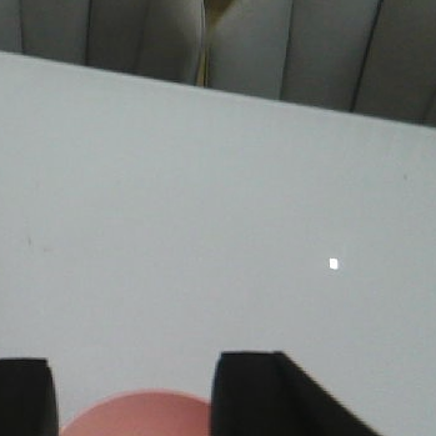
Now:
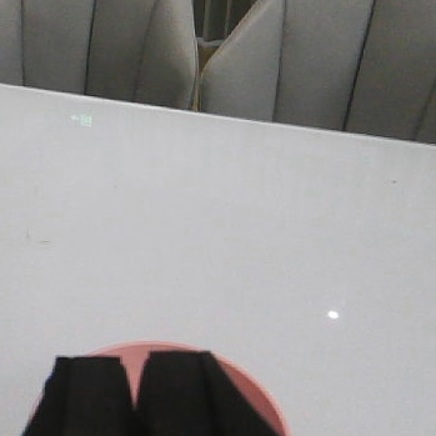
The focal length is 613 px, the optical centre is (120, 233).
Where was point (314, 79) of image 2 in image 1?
[325, 42]
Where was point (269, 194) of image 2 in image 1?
[275, 187]
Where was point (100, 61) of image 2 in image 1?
[102, 18]
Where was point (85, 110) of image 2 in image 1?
[87, 84]
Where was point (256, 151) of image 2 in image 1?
[264, 135]
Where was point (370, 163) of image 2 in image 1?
[381, 149]
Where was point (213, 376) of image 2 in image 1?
on the gripper
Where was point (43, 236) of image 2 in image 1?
[45, 240]
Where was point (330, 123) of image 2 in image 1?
[340, 88]
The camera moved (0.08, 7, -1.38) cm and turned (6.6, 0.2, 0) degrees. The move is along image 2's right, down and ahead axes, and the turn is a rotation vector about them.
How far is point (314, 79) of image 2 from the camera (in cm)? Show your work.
Match in image 1: (325, 42)
Lens distortion: small
Corrected for the turn = (325, 42) rotated by (-6.6, -0.2, 0) degrees = (317, 117)
Disparity in y = 117 - 79 = 38 px
Pixels from centre = 117 - 233 = -116 px
Depth = (focal length × move down - pixels from centre × move ahead) / disparity = (613 × 7 - (-116) × (-1.38)) / 38 = (4291 - 160.08) / 38 = 4130.92 / 38 = 108.7 cm
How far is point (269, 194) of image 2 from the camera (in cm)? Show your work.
Match in image 1: (275, 187)
Lens distortion: small
Corrected for the turn = (275, 187) rotated by (-6.6, -0.2, 0) degrees = (272, 258)
Disparity in y = 258 - 194 = 64 px
Pixels from centre = 258 - 233 = 25 px
Depth = (focal length × move down - pixels from centre × move ahead) / disparity = (613 × 7 - 25 × (-1.38)) / 64 = (4291 - (-34.5)) / 64 = 4325.5 / 64 = 67.6 cm
